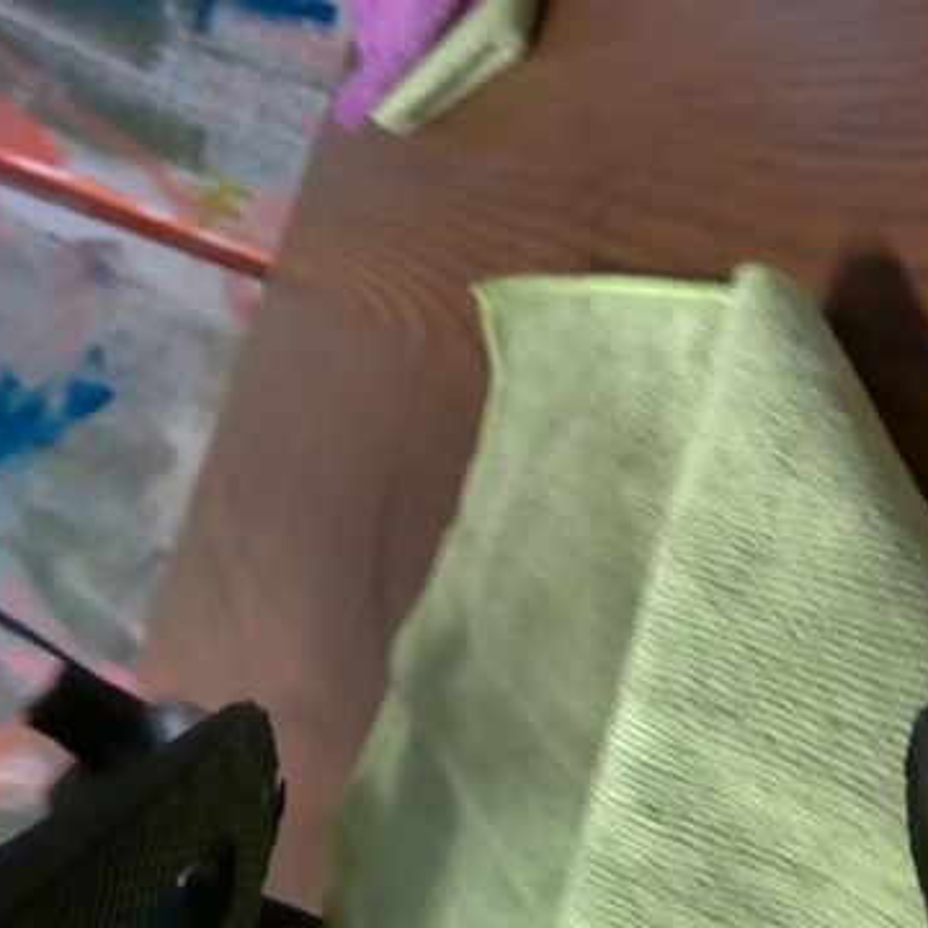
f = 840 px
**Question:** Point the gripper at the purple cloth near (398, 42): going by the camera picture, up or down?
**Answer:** up

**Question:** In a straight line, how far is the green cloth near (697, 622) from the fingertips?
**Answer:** approximately 0.074 m

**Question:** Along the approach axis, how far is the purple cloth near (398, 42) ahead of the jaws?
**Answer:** approximately 0.428 m

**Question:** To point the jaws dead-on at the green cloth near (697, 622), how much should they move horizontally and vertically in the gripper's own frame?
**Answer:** right: 0.022 m, down: 0.026 m

